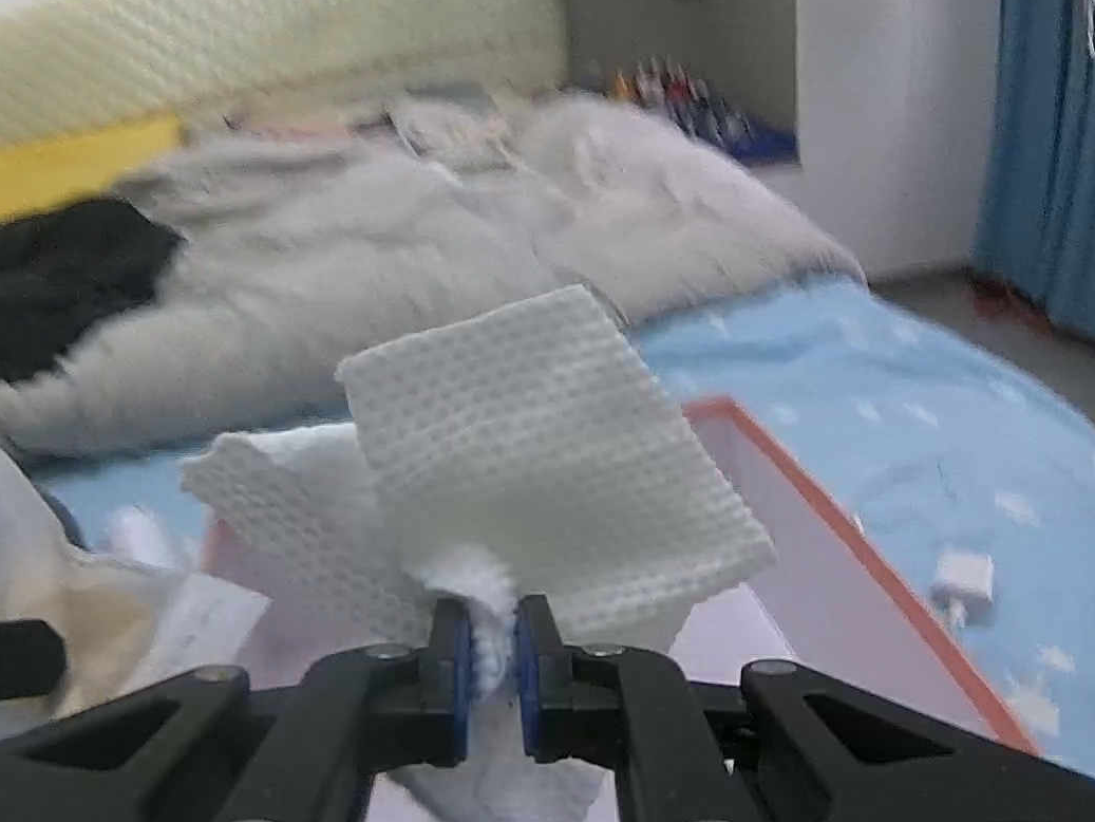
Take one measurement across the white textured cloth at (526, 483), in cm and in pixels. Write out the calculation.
Actual span ≈ 7.5 cm
Edges: (341, 614), (661, 389)
Apparent span = √((661 − 341)² + (614 − 389)²) = 391 px
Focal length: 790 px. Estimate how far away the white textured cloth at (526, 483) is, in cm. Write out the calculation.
Depth = focal length × actual span ÷ apparent span = 790 × 7.5 ÷ 391 = 15.2 cm
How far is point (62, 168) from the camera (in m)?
1.56
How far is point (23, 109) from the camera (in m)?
1.59
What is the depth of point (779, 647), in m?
0.42
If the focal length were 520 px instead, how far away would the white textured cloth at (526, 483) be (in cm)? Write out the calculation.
Depth = focal length × actual span ÷ apparent span = 520 × 7.5 ÷ 391 = 10.0 cm
